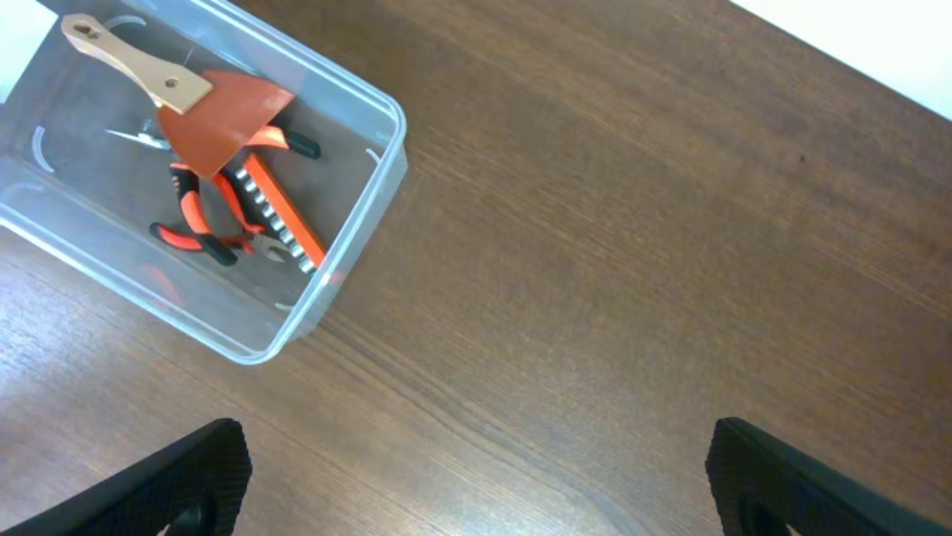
required lateral move for the wooden handle at (170,82) - left
the wooden handle at (170,82) vertical misalignment, end effector frame - 2 in up
the orange scraper at (219,104) depth along approach from the fingertips - 12 in
the orange scraper at (219,104) horizontal side vs hand - left
